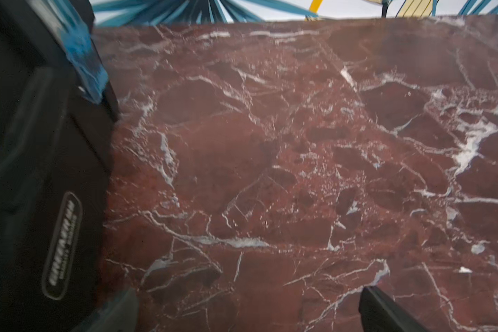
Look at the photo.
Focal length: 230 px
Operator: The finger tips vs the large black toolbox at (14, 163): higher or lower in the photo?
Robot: The finger tips are lower in the photo.
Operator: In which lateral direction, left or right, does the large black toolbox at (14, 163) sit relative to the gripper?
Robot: My answer: left.
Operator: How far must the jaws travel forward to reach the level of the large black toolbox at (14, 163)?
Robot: The large black toolbox at (14, 163): 3.0 centimeters.
